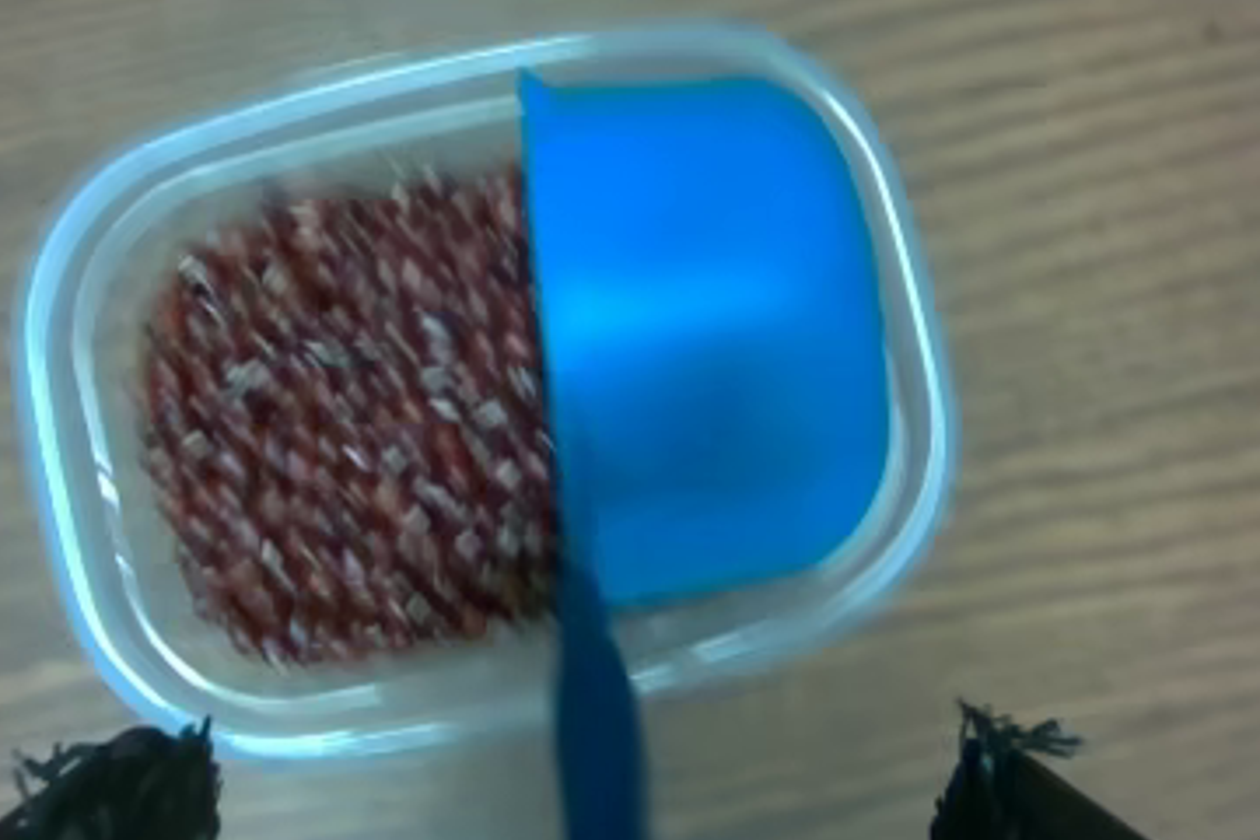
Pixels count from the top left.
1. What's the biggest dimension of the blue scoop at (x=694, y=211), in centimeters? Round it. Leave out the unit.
8
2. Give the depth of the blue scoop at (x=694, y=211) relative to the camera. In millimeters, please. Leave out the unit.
161
